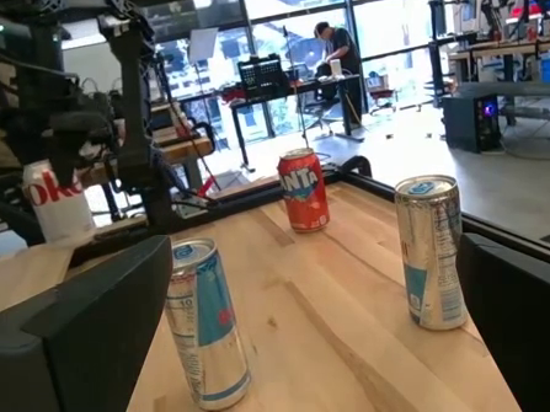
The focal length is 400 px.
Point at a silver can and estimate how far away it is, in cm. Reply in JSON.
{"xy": [426, 194], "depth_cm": 32.6}
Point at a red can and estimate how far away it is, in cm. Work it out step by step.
Pixel: (300, 172)
Opposite edges: (295, 151), (312, 230)
Apparent size = √((312 − 295)² + (230 − 151)²) = 81 px
Physical size ≈ 12.6 cm
Distance from the camera = focal length × physical size / apparent size = 400 × 12.6 / 81 = 62.2 cm
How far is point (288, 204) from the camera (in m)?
0.63
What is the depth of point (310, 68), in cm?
419.9
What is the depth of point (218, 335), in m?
0.31
